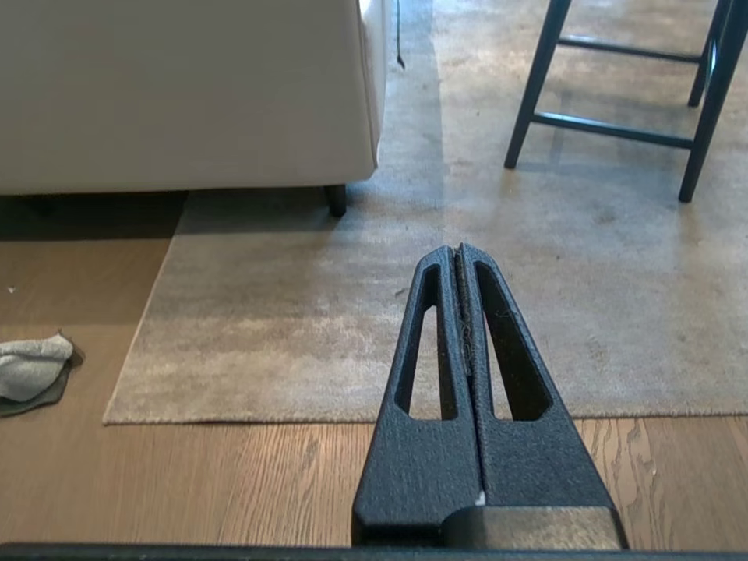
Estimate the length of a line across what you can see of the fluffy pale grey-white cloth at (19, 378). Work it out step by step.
Physical span ≈ 9.8 cm
Edges: (14, 341), (23, 400)
Span in pixels = √((23 − 14)² + (400 − 341)²) = 60 px
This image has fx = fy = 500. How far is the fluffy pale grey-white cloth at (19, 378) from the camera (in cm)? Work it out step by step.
Depth = focal length × physical span ÷ span in pixels = 500 × 9.8 ÷ 60 = 81.7 cm
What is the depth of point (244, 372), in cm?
82.8
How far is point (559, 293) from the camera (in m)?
0.906
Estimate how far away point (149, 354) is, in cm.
85.8
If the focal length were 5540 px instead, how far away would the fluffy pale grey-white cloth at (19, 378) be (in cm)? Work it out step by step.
Depth = focal length × physical span ÷ span in pixels = 5540 × 9.8 ÷ 60 = 904.9 cm
